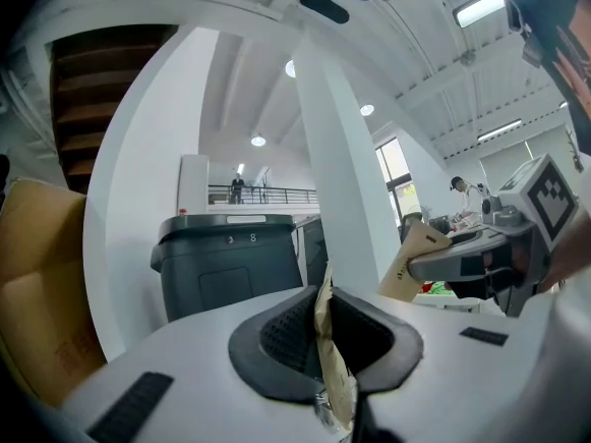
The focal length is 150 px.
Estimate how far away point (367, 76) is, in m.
1.442
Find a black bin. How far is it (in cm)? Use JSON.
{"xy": [223, 266], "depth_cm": 42.7}
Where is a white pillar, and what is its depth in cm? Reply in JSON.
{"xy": [341, 196], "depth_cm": 58.2}
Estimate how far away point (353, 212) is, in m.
0.538
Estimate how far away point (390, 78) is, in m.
1.500
